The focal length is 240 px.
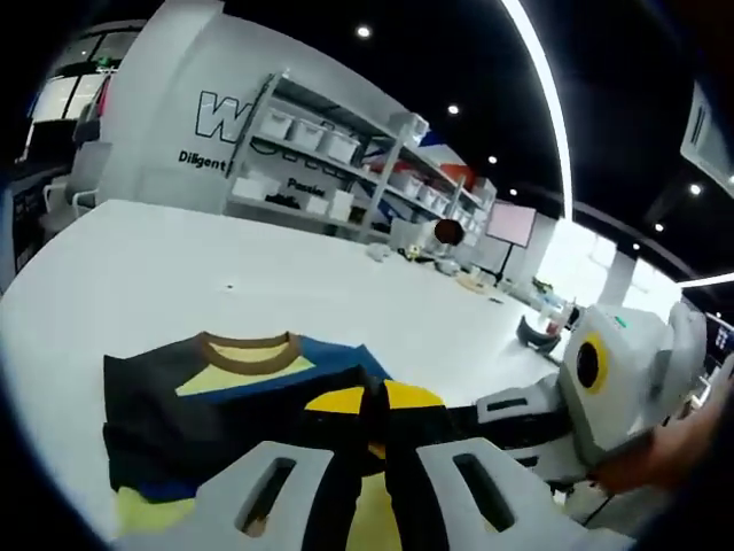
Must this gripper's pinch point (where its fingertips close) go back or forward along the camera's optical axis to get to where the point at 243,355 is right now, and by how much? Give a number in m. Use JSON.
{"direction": "forward", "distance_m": 0.123}

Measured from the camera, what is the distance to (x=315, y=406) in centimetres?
8.0

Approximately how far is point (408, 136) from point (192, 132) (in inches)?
97.85

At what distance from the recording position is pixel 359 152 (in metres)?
2.932

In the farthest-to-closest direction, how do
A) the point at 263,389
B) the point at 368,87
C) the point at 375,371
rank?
1. the point at 368,87
2. the point at 375,371
3. the point at 263,389

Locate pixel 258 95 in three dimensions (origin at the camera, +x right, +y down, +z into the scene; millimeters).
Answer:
(-1183, -1859, 1817)

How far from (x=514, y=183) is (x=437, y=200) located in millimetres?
2973

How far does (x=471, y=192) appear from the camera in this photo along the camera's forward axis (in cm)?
470.1

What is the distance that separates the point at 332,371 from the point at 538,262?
5.624 meters

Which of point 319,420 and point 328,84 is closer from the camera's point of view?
point 319,420

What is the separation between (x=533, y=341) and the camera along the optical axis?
665 mm

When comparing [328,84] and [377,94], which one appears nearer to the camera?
[328,84]

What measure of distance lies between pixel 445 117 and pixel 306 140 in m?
2.876

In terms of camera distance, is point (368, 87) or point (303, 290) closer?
point (303, 290)

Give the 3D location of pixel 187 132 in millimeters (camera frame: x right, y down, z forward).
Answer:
(-1782, -1369, 1526)

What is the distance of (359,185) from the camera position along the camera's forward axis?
3152mm

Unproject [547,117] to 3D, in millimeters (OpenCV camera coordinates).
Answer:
(2372, -2122, 2115)

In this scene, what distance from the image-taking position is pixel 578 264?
374.9 cm

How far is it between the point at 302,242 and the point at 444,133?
4.069m

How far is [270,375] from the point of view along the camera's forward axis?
238mm

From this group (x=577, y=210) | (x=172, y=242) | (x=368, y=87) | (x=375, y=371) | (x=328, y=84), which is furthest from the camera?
(x=577, y=210)

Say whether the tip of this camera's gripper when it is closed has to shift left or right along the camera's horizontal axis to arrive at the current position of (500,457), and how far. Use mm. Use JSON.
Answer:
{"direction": "right", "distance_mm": 37}

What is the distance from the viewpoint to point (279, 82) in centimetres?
152.9

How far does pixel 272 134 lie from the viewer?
1695mm

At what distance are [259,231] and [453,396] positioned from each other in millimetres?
792

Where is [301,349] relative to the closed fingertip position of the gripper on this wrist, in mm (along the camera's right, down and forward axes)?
(-92, 48, 178)

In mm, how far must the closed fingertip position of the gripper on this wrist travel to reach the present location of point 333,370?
183
